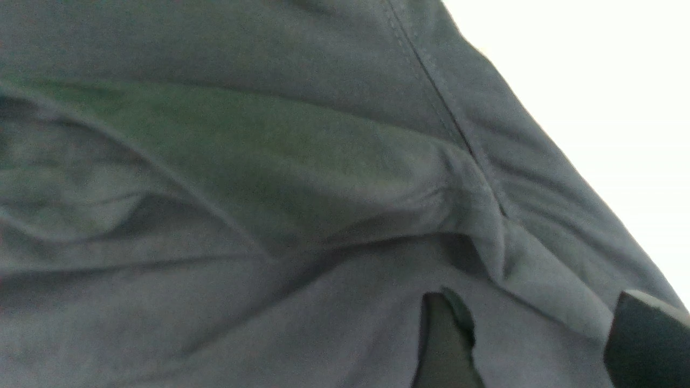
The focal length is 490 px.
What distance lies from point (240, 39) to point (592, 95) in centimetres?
12.6

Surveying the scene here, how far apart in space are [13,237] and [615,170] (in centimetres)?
21.4

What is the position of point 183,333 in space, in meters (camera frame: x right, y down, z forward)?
(-0.060, 0.046, 0.171)

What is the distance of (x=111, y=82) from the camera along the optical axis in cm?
16.5

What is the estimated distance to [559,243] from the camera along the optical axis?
0.621ft

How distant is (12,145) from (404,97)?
0.132m

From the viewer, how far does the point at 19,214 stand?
0.527 ft

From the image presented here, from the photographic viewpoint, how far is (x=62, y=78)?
6.34 inches

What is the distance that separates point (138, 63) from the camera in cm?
16.5

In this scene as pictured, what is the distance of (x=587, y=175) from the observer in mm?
185

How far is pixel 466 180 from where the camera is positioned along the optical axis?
0.175 metres

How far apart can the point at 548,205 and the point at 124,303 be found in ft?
0.515

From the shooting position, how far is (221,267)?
0.560ft

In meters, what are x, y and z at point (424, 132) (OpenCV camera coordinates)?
(0.025, -0.025, 0.175)
